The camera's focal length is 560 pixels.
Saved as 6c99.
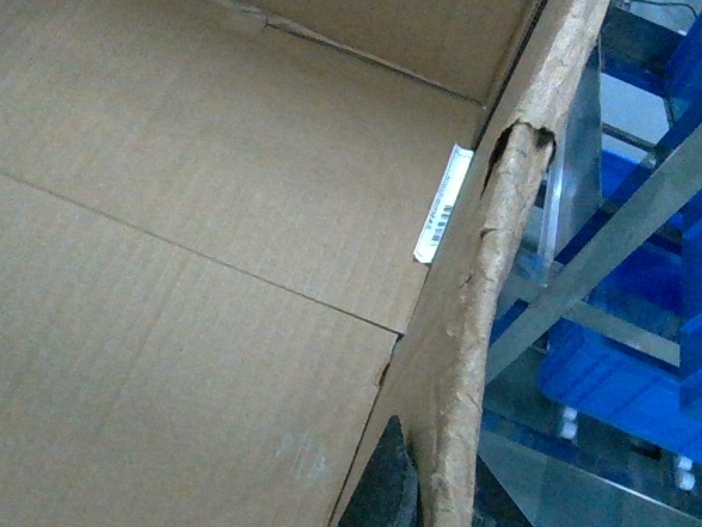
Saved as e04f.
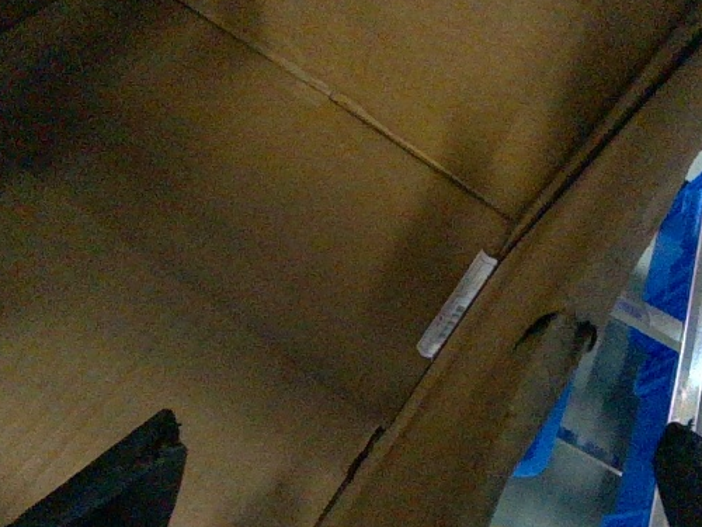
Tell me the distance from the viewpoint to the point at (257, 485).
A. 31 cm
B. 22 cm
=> B
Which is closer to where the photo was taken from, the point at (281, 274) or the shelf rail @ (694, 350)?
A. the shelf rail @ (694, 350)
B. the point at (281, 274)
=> B
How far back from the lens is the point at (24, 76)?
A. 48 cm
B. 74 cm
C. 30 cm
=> C
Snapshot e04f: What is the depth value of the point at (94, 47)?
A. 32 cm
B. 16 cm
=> A
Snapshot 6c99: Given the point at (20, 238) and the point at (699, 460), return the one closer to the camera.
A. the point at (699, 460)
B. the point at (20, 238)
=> B
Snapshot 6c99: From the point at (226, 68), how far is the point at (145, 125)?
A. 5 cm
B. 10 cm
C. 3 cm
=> A
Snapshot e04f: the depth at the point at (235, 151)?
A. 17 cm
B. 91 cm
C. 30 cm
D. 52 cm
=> C
